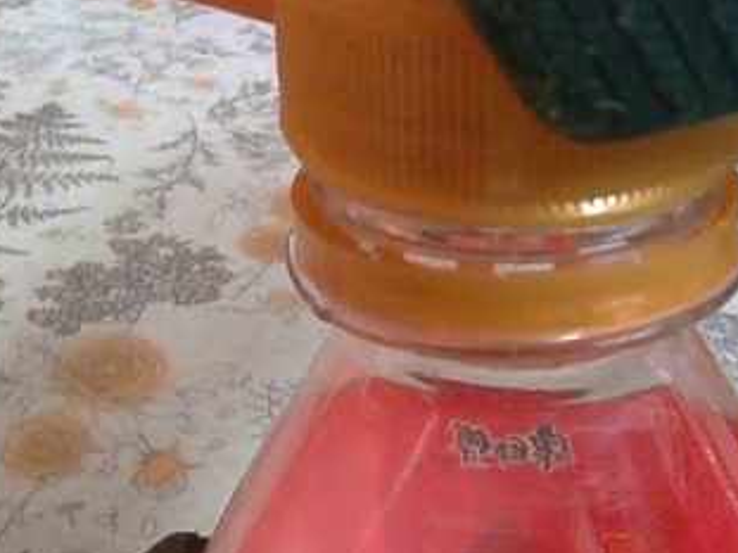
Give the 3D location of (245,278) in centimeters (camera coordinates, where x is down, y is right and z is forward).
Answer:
(0.1, -5.2, 40.3)

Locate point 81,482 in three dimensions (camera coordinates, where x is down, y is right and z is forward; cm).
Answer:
(6.5, -9.0, 30.3)

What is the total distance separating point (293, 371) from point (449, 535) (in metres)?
0.294

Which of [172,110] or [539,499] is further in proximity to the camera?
[172,110]

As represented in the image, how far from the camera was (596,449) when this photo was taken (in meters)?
0.066

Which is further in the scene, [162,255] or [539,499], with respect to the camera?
[162,255]

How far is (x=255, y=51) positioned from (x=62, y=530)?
0.390 meters

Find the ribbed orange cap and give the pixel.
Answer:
(390, 74)

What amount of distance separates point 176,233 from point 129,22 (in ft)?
0.839

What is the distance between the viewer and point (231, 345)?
0.367 m

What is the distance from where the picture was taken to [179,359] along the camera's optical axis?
357mm

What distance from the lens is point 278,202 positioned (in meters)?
0.459

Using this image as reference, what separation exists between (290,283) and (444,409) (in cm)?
33.7

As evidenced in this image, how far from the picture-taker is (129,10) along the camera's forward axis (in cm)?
63.9

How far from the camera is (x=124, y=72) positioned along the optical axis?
56.0cm

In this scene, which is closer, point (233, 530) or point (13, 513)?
point (233, 530)

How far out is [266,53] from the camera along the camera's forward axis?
607mm

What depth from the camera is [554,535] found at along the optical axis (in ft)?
0.211
